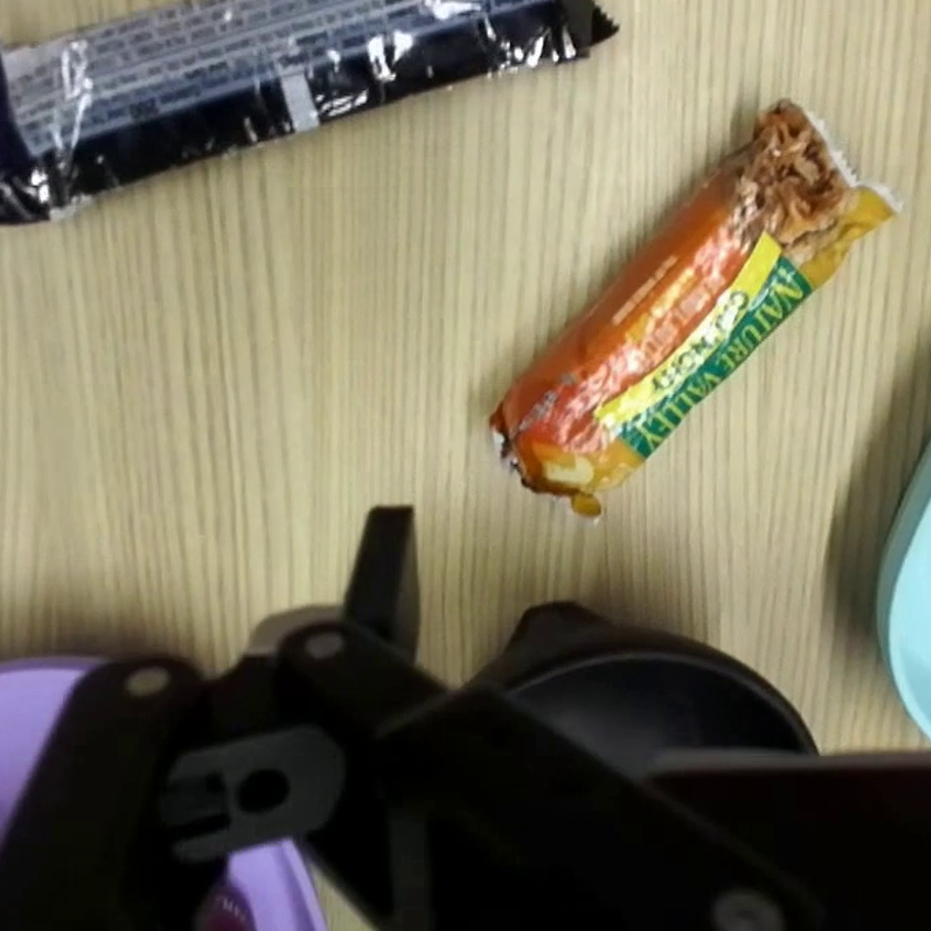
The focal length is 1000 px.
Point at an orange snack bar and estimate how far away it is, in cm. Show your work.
Pixel: (753, 242)
Edge pixels: (520, 477), (839, 154)
Size in pixels = √((839 − 520)² + (477 − 154)²) = 454 px
Actual size ≈ 12.0 cm
Depth = focal length × actual size ÷ size in pixels = 1000 × 12.0 ÷ 454 = 26.4 cm
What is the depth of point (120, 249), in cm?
26.4
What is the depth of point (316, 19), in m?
0.24
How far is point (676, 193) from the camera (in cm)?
28.2
